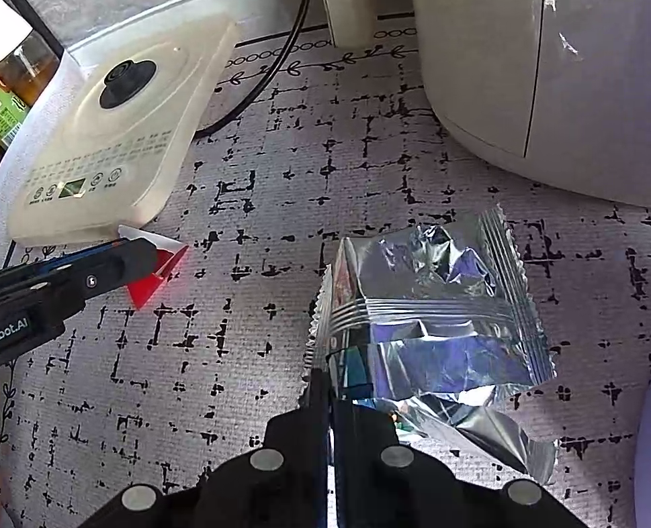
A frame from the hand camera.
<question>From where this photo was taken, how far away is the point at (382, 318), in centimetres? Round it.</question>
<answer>About 11 centimetres.</answer>
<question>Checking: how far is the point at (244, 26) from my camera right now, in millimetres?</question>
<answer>The camera is 317 millimetres from the point at (244, 26).</answer>
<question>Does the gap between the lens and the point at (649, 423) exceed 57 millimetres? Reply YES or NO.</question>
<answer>YES.</answer>
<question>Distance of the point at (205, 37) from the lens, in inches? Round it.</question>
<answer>11 inches.</answer>
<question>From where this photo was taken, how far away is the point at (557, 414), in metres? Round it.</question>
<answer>That's 0.14 metres.</answer>
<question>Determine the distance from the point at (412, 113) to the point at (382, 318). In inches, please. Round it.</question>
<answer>Somewhere around 6 inches.</answer>
